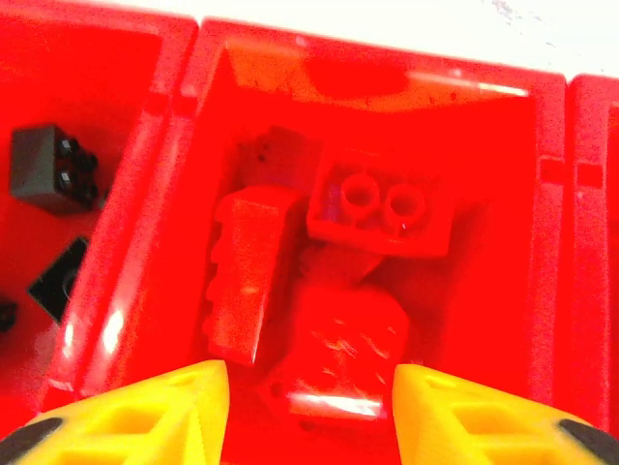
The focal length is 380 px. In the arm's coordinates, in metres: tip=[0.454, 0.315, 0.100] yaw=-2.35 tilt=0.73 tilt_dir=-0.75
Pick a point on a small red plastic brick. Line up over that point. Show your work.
Small red plastic brick: pixel (261, 217)
Spot straight below the gripper: (316, 372)
Gap right in the image ≈ -0.018 m
Gap up in the image ≈ 0.051 m
Image right, in the arm's axes = (cos(yaw), sin(yaw)) = (cos(-2.35), sin(-2.35)) = (-0.703, -0.711)
Image up, in the arm's axes = (-sin(yaw), cos(yaw)) = (0.711, -0.703)
Move = gap right * image right + gap up * image up = -0.018 * (-0.703, -0.711) + 0.051 * (0.711, -0.703) = (0.049, -0.023) m
Goal = tip + move = (0.454, 0.315) + (0.049, -0.023) = (0.503, 0.292) m
Distance to move = sqrt(0.049^2 + (-0.023)^2) = 0.054 m
Lined up already (within 0.02 m)? 0.054 >= 0.02, so no
